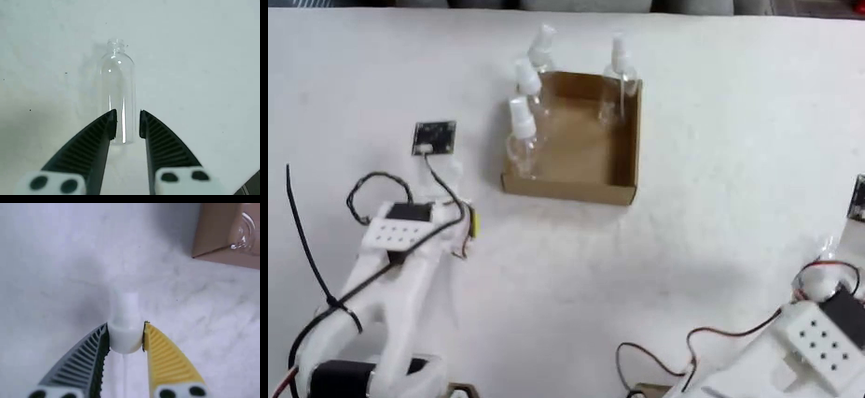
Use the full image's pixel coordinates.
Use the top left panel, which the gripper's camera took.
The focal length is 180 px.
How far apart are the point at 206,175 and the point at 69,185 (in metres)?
0.055

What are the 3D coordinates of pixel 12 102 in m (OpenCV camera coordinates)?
(-0.132, 0.005, 0.199)

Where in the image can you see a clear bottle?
(119, 88)

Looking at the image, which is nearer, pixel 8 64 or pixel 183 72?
pixel 8 64

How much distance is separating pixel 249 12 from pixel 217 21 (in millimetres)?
74

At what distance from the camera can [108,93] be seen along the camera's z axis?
0.229 metres

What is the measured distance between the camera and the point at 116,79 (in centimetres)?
23.5

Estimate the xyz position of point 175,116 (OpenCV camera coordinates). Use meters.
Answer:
(0.056, 0.026, 0.251)

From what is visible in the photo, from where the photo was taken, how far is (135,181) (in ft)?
0.739

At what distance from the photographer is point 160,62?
256mm

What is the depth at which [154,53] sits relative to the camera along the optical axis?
0.256 m

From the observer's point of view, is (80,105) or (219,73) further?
(219,73)

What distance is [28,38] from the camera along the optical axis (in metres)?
0.213

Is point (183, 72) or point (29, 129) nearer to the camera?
point (29, 129)

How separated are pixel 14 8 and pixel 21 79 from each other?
0.280 feet

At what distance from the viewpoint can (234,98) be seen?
284mm

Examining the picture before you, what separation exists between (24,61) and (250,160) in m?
0.339

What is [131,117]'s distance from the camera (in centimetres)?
23.4
